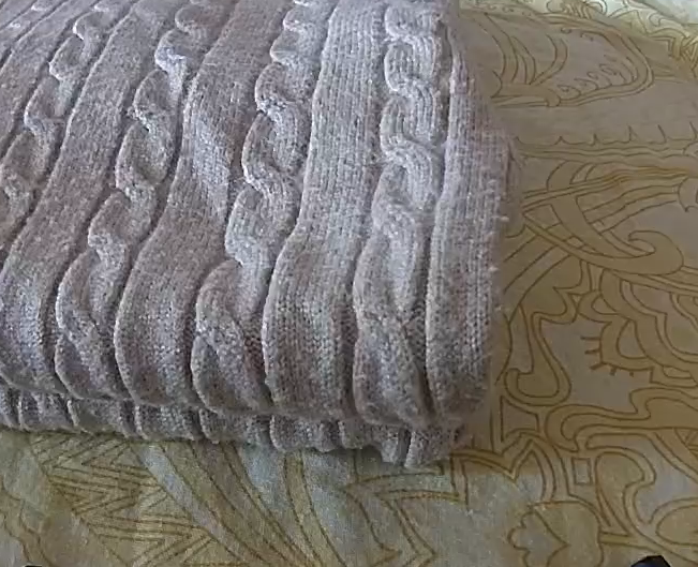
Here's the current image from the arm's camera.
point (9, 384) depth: 4 inches
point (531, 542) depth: 4 inches
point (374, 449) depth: 5 inches
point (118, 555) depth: 4 inches
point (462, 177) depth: 4 inches
